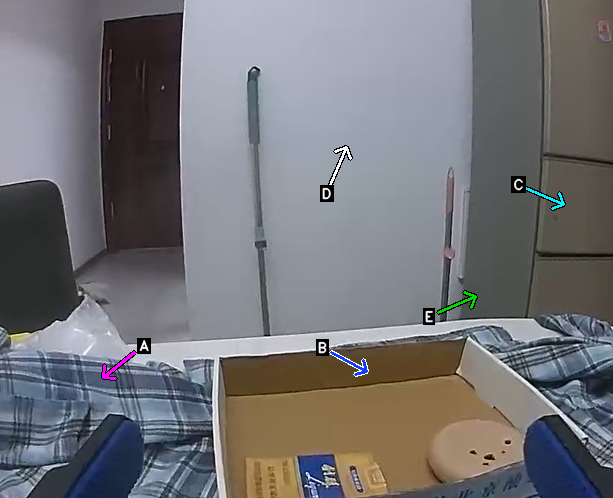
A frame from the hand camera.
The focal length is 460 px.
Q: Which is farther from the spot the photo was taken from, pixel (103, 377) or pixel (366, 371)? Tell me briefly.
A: Farther: pixel (366, 371)
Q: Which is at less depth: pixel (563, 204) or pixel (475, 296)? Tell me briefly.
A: It's pixel (563, 204).
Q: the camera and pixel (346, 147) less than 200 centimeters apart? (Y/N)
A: Y
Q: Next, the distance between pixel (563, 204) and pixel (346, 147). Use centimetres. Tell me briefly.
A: Somewhere around 69.5 centimeters.
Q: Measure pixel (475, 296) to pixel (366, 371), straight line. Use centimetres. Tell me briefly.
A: I get 117.2 centimeters.
